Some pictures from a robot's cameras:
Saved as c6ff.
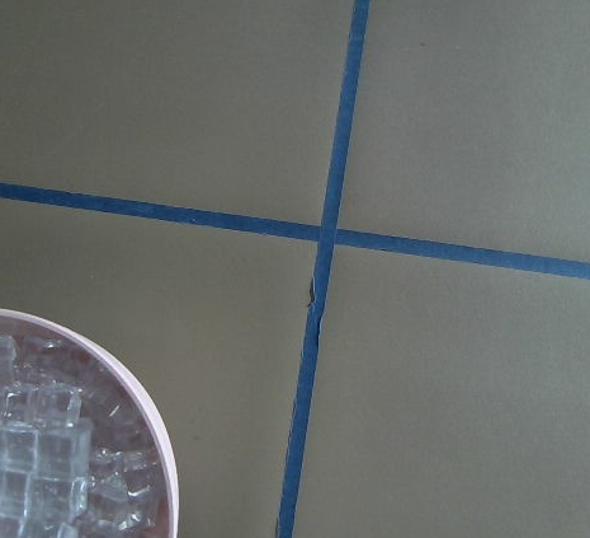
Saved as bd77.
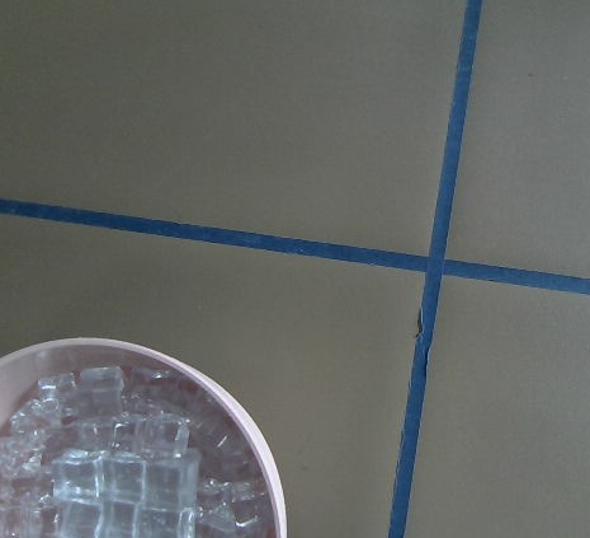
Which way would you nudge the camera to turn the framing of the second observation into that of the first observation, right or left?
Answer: right
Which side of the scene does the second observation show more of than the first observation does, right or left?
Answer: left
